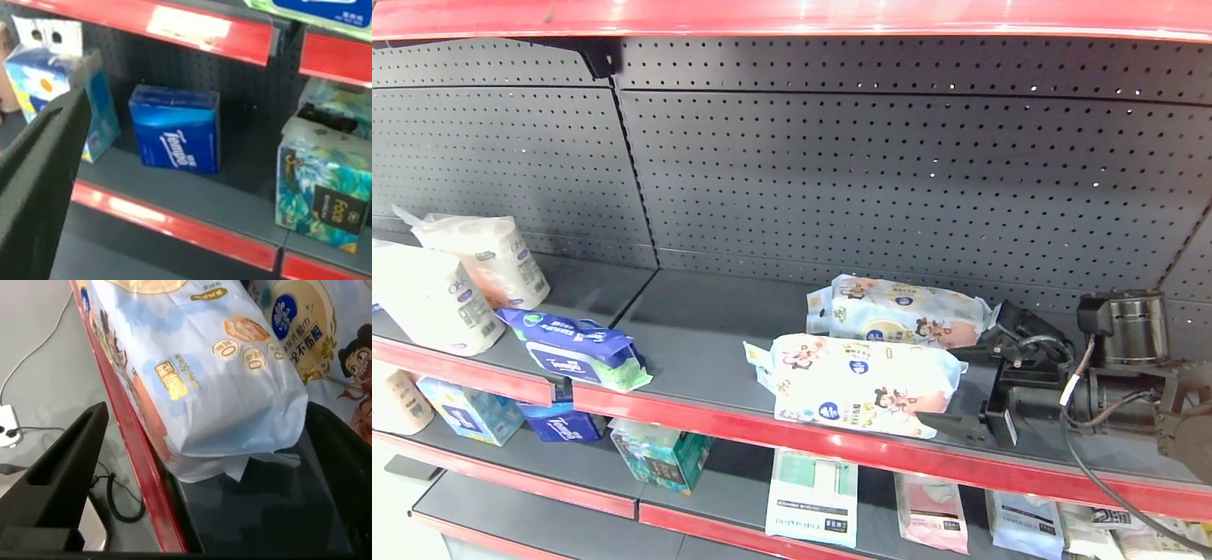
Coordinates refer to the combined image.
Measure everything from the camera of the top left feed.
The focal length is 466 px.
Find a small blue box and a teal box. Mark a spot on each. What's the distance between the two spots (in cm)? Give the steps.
Small blue box: at (173, 128), depth ≈ 80.1 cm
Teal box: at (331, 169), depth ≈ 61.7 cm
Difference across the image ≈ 24.0 cm
Depth difference = 80.1 − 61.7 = 18.4 cm
Distance = √(difference across the image² + depth difference²) = √(24.0² + 18.4²) = 30.2 cm
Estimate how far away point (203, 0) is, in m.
0.481
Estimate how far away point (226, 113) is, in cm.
99.1
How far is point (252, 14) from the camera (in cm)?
46.2
